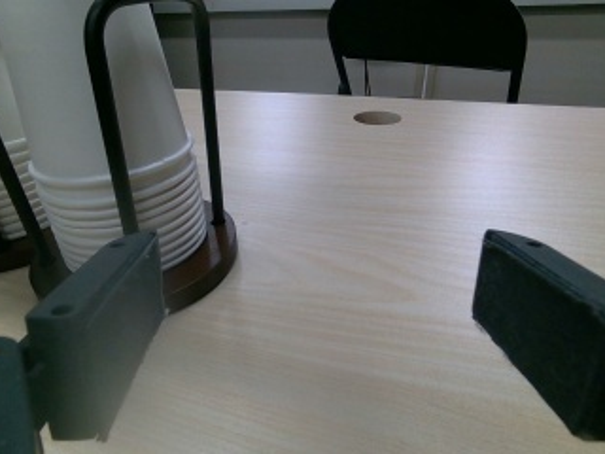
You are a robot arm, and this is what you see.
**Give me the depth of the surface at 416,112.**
448mm

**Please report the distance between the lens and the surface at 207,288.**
199mm

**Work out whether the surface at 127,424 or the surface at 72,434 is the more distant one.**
the surface at 127,424

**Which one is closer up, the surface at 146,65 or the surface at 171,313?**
the surface at 146,65

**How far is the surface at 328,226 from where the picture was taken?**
254mm

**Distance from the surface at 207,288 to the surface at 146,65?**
104mm

